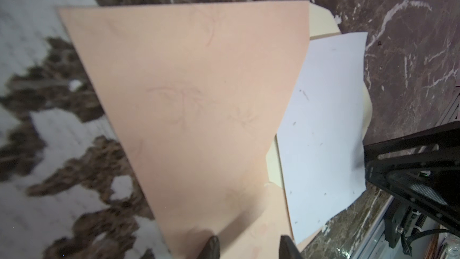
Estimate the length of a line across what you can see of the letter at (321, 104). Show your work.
Actual span ≈ 13.7 cm
Endpoints: (321, 227), (322, 38)
Span in pixels = √((322 - 321)² + (227 - 38)²) = 189 px
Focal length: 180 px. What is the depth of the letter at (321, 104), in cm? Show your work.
Depth = focal length × actual span / span in pixels = 180 × 13.7 / 189 = 13.0 cm
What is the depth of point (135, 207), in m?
0.073
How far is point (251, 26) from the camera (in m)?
0.087
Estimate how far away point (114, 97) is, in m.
0.063
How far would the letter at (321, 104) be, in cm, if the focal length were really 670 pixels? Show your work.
Depth = focal length × actual span / span in pixels = 670 × 13.7 / 189 = 48.6 cm
